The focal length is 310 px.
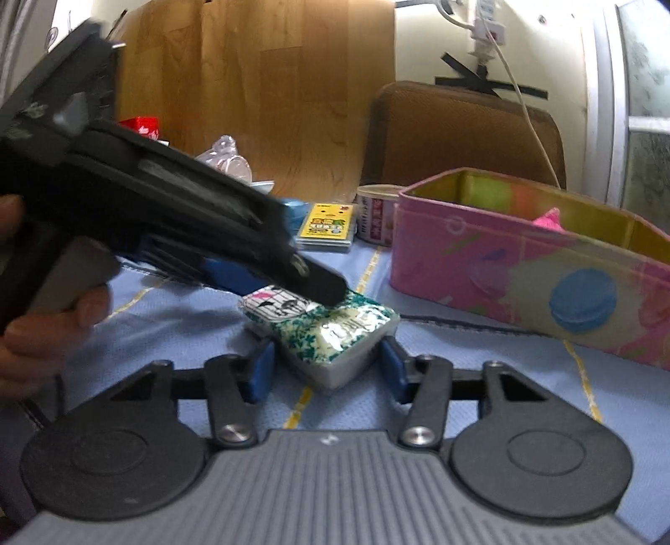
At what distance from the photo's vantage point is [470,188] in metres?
0.436

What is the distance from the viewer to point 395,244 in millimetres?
222

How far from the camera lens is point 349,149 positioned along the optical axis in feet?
1.841

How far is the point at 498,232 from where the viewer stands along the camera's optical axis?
171 mm

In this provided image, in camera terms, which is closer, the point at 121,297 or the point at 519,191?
the point at 121,297

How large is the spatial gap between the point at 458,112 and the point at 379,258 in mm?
360

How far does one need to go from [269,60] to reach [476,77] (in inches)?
15.86

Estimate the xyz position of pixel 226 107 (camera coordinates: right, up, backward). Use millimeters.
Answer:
(-212, 345, -578)

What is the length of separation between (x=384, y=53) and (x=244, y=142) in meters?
0.334

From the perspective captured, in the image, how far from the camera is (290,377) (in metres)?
0.140

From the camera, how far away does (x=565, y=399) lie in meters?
0.118

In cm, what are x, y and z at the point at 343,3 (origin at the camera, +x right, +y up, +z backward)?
(3.3, 51.2, -43.7)

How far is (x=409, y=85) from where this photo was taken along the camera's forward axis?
0.478 meters

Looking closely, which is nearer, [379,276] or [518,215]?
[379,276]

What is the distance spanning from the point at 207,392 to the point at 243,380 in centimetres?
1.8

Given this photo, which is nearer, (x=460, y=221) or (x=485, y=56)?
(x=460, y=221)

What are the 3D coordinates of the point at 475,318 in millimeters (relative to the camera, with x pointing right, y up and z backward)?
(102, -33, -194)

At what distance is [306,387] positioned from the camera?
5.40 inches

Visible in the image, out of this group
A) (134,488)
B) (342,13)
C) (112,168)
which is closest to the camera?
(134,488)

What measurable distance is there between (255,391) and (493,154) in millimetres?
525

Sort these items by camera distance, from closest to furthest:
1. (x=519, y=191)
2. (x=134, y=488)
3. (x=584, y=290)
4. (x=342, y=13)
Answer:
(x=134, y=488) < (x=584, y=290) < (x=519, y=191) < (x=342, y=13)

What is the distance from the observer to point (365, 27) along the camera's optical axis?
1.487 feet

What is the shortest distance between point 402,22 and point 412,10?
0.035 metres
